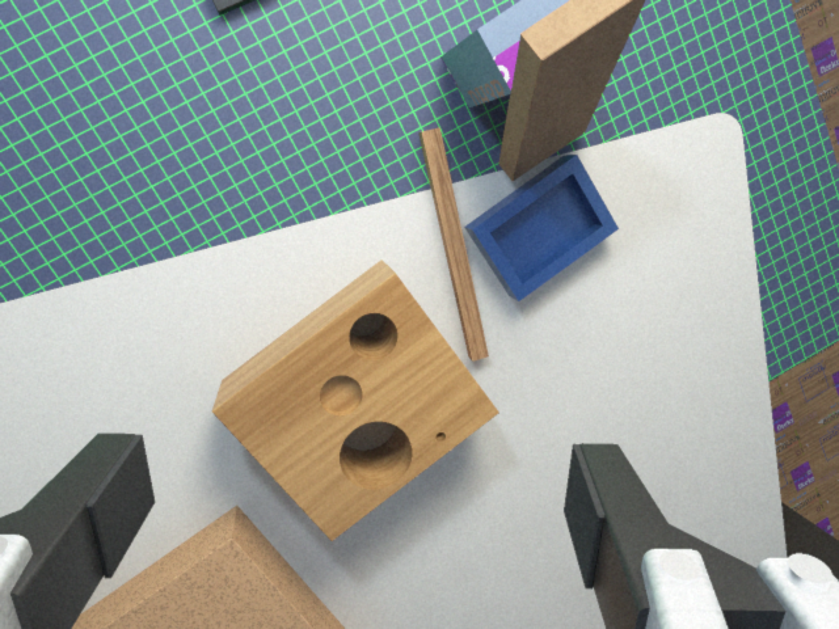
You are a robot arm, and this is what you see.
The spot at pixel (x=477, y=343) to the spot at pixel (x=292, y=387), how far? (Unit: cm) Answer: about 12.4 centimetres
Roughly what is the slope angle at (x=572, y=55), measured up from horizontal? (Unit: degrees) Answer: about 64°
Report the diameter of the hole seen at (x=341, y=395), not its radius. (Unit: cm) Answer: about 2.3 centimetres
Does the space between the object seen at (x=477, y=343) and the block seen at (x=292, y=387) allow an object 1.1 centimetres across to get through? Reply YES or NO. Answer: NO
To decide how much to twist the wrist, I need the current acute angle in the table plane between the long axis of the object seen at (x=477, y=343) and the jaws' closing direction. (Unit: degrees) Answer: about 76°
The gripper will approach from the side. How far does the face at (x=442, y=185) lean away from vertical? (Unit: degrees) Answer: about 89°
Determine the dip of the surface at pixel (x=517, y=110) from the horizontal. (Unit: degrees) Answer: about 90°
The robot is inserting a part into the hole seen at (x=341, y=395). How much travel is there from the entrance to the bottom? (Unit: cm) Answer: about 0.7 centimetres
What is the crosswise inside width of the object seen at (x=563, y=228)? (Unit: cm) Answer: about 3.8 centimetres
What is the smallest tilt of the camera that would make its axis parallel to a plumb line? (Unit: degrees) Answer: about 17°
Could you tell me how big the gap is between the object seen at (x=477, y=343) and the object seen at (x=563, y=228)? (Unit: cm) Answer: about 0.4 centimetres
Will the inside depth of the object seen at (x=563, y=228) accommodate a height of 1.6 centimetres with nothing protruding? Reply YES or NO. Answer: NO
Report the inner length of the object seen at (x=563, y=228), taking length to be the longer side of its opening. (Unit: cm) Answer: about 6.2 centimetres
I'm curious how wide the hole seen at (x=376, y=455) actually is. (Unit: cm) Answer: about 4.2 centimetres
